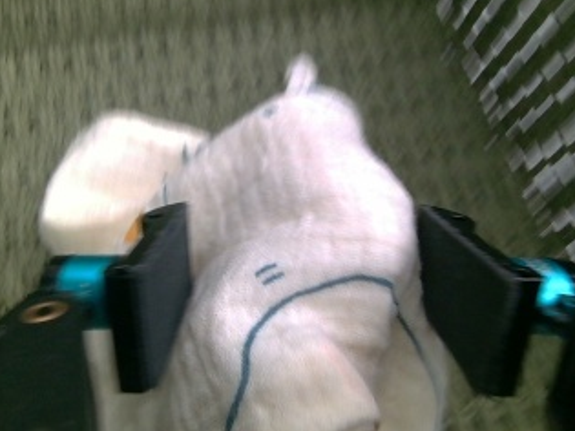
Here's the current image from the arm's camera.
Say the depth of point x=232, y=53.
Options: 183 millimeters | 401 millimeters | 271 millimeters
183 millimeters
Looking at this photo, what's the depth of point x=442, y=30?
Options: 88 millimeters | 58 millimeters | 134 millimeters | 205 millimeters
205 millimeters
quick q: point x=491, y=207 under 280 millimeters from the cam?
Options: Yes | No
Yes
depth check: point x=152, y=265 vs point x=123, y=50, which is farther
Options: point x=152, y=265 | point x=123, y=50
point x=123, y=50
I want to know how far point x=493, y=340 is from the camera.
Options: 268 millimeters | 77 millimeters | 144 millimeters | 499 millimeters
77 millimeters
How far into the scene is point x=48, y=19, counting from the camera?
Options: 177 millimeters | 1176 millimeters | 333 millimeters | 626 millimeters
177 millimeters
